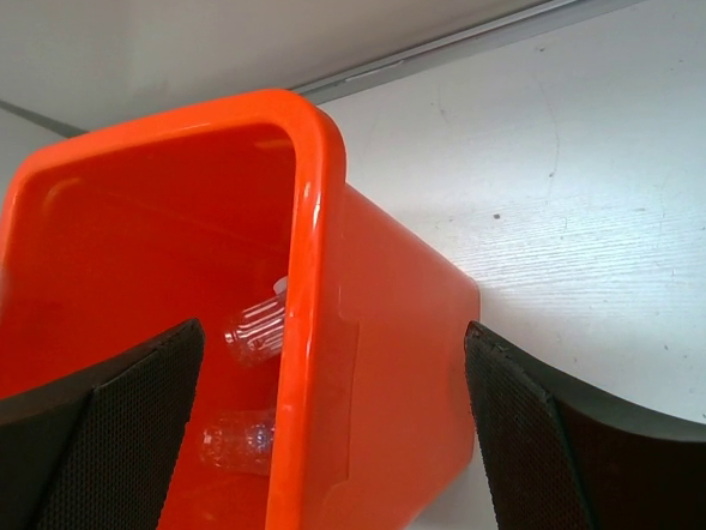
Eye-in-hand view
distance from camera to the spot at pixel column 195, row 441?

18.4 inches

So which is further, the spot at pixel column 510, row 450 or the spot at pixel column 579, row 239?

the spot at pixel column 579, row 239

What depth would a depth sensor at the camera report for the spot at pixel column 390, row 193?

24.7 inches

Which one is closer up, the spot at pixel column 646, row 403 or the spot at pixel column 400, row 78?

the spot at pixel column 646, row 403

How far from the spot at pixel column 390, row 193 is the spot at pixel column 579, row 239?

9.5 inches

